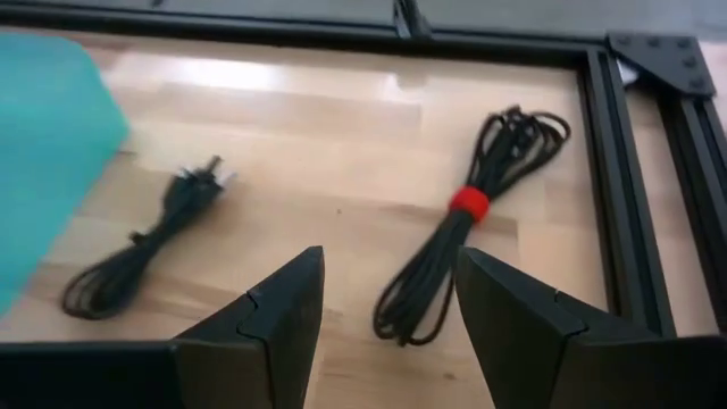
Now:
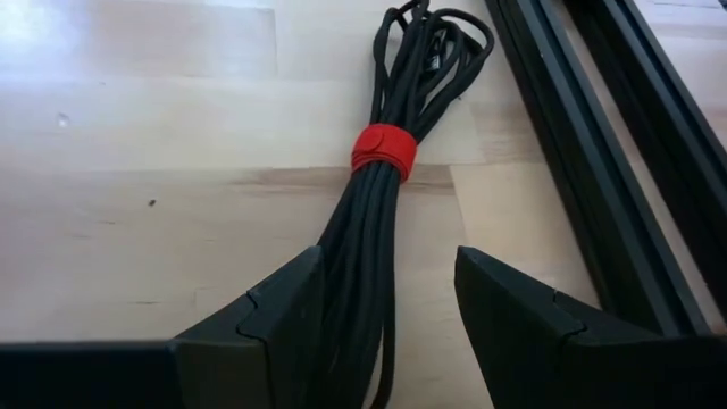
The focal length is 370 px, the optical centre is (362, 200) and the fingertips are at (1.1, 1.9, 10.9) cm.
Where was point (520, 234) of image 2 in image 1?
[562, 275]
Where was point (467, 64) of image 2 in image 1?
[548, 150]
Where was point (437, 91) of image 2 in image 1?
[518, 167]
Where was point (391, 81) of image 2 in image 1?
[484, 158]
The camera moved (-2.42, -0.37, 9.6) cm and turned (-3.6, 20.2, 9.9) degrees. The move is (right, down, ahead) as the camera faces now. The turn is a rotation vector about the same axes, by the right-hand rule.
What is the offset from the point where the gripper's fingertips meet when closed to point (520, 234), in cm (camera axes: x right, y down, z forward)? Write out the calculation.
In image 1: (562, 275)
Lens distortion: small
Corrected for the turn = (562, 275) rotated by (3.6, -20.2, -9.9) degrees = (421, 223)
Parallax in x = 421 - 520 = -99 px
Pixels from centre = 421 - 362 = 59 px
Depth = (focal length * move right - pixels from centre * move ahead) / parallax = (370 * (-2.42) - 59 * 9.6) / (-99) = (-895.4 - 566.4) / (-99) = -1461.8 / (-99) = 14.8 cm
Right of the camera = (x - centre x) * depth / focal length = (520 - 362) * 14.8 / 370 = 6.3 cm
Down from the camera = (y - centre y) * depth / focal length = (234 - 200) * 14.8 / 370 = 1.4 cm
Offset = (right, down, depth) - fingertips = (6.3, 1.4, 14.8) - (1.1, 1.9, 10.9) = (5.2, -0.5, 3.9) cm
Would closing now pinch that exact spot? no
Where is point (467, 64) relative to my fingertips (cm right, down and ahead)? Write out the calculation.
In image 1: (548, 150)
Lens distortion: small
Corrected for the turn = (548, 150) rotated by (3.6, -20.2, -9.9) degrees = (394, 114)
Parallax in x = 394 - 467 = -73 px
Pixels from centre = 394 - 362 = 32 px
Depth = (focal length * move right - pixels from centre * move ahead) / parallax = (370 * (-2.42) - 32 * 9.6) / (-73) = (-895.4 - 307.2) / (-73) = -1202.6 / (-73) = 16.5 cm
Right of the camera = (x - centre x) * depth / focal length = (467 - 362) * 16.5 / 370 = 4.7 cm
Down from the camera = (y - centre y) * depth / focal length = (64 - 200) * 16.5 / 370 = -6.1 cm
Offset = (right, down, depth) - fingertips = (4.7, -6.1, 16.5) - (1.1, 1.9, 10.9) = (3.6, -8.0, 5.6) cm
Would closing now pinch that exact spot? no
